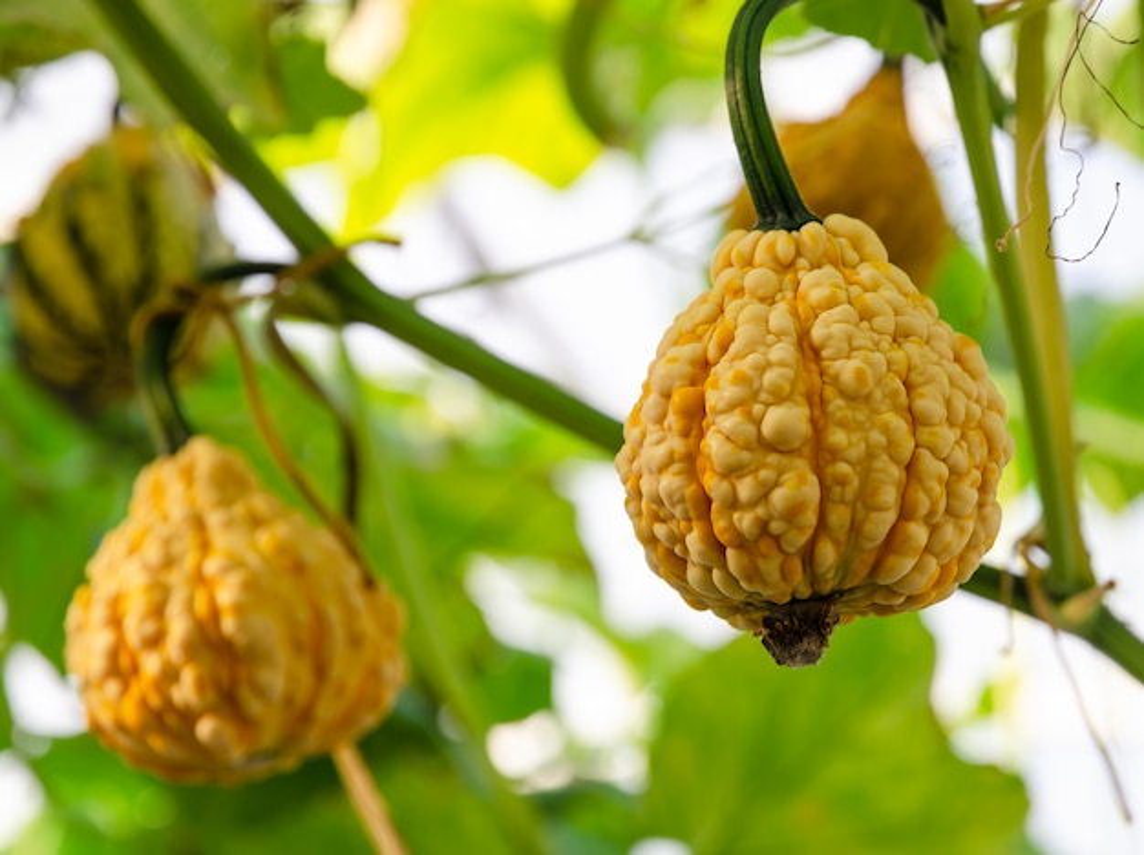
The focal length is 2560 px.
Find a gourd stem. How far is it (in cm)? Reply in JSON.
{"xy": [161, 382], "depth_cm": 78.2}
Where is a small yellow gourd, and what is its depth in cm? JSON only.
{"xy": [227, 627], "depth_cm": 71.2}
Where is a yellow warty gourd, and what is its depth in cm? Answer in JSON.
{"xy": [814, 441], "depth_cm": 56.8}
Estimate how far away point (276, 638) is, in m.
0.717
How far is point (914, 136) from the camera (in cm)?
76.7
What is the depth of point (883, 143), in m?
0.753
